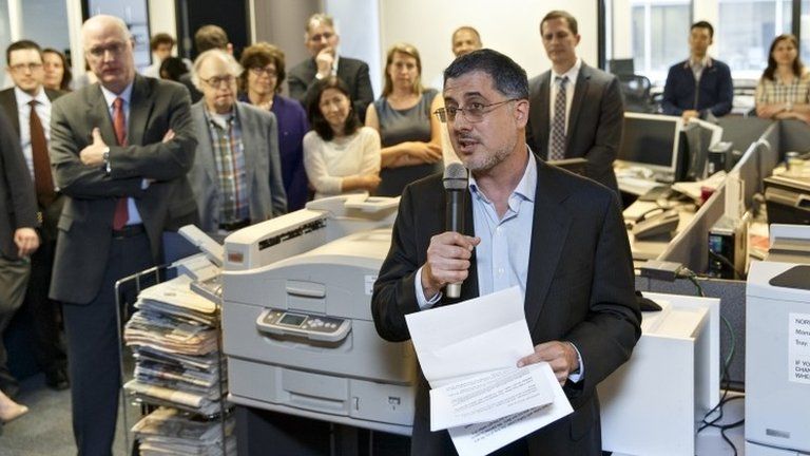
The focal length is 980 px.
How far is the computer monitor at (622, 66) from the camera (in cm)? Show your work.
Endpoints: (608, 67), (634, 66)
Actual size ~ 26.9 cm
Size in the image = sqrt((634 - 608)**2 + (67 - 66)**2) = 26 px
Distance from the camera = focal length * actual size / size in the image = 980 * 26.9 / 26 = 1013.9 cm
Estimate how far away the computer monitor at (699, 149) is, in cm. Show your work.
Endpoints: (697, 119), (697, 180)
Actual size ~ 35.1 cm
Size in the image = 180 - 119 = 61 px
Distance from the camera = focal length * actual size / size in the image = 980 * 35.1 / 61 = 563.9 cm
